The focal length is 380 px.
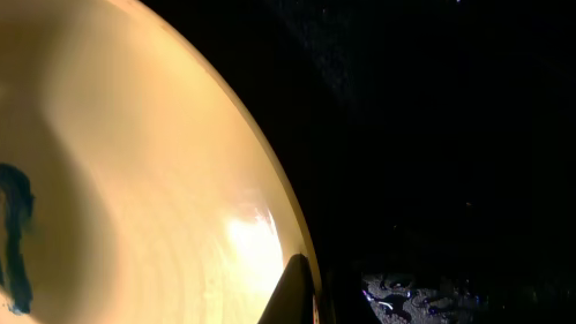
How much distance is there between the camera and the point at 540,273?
9.0 centimetres

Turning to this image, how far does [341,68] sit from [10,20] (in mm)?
98

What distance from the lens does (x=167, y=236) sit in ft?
0.39

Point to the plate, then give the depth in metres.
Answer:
(114, 171), 0.119 metres

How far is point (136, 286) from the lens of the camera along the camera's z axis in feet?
0.42

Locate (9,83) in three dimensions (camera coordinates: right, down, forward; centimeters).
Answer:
(-8.7, -2.5, 12.0)

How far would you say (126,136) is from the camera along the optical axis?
11.5 cm

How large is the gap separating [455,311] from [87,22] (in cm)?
12.9

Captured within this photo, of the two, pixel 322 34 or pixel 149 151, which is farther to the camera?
pixel 149 151

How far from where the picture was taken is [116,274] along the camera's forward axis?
0.13 metres

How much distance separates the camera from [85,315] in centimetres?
13.2

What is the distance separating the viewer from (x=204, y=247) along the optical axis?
0.12 m

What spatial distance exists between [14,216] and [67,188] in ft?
0.08

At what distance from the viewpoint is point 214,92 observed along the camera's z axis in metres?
0.10

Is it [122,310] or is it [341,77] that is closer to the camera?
[341,77]

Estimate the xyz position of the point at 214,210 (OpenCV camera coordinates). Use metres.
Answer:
(-0.021, 0.014, 0.112)
